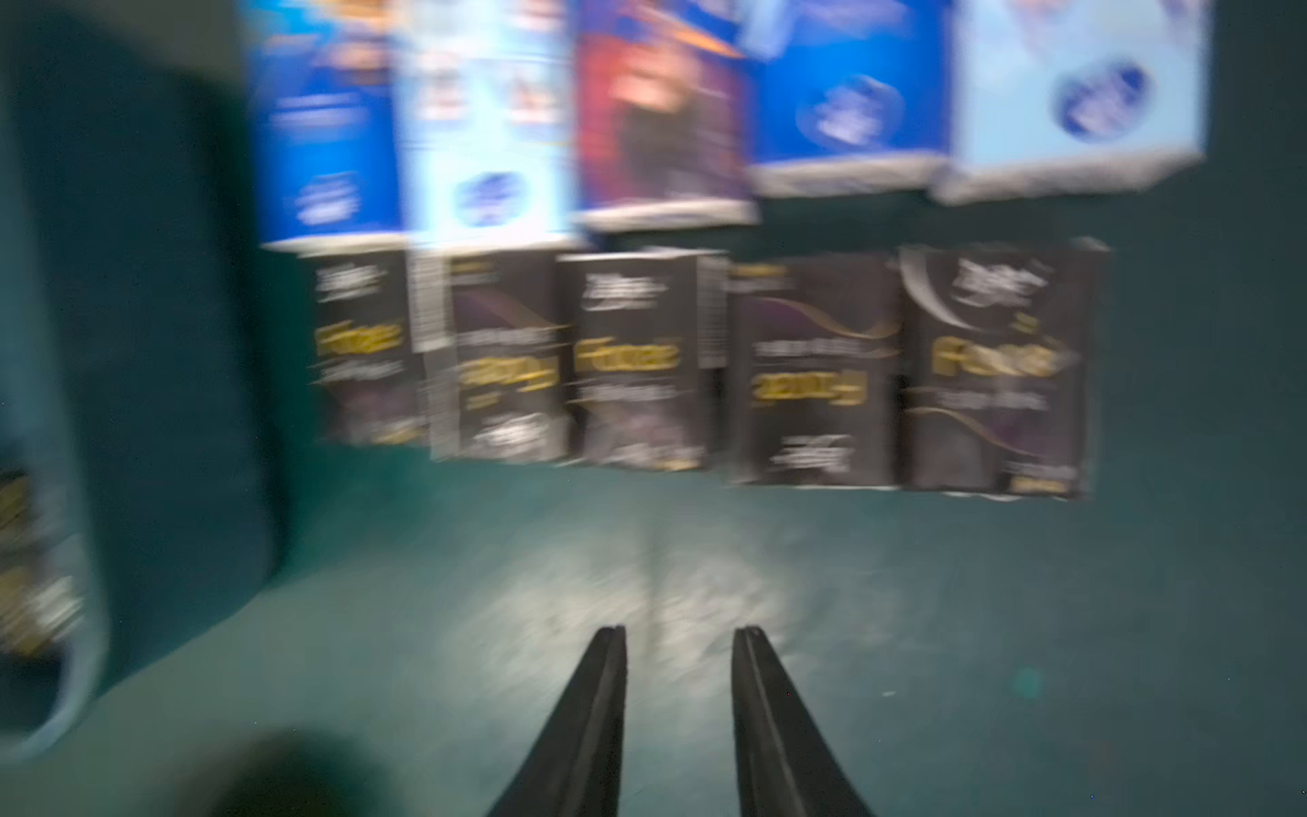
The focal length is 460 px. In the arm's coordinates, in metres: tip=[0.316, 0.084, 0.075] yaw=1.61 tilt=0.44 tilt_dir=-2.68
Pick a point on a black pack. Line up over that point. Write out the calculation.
Black pack: pixel (1001, 318)
Spot straight below the gripper: (698, 541)
Error right in the image ≈ 0.081 m
Error up in the image ≈ 0.070 m
Image right, in the arm's axes = (cos(yaw), sin(yaw)) = (cos(1.61), sin(1.61)) = (-0.039, 0.999)
Image up, in the arm's axes = (-sin(yaw), cos(yaw)) = (-0.999, -0.039)
Move = error right × image right + error up × image up = 0.081 × (-0.039, 0.999) + 0.070 × (-0.999, -0.039) = (-0.073, 0.078) m
Goal = tip + move = (0.316, 0.084) + (-0.073, 0.078) = (0.243, 0.162) m
Distance to move = √((-0.073)² + 0.078²) = 0.107 m
Lined up to begin with (within 0.02 m)? 0.107 ≥ 0.02, so no
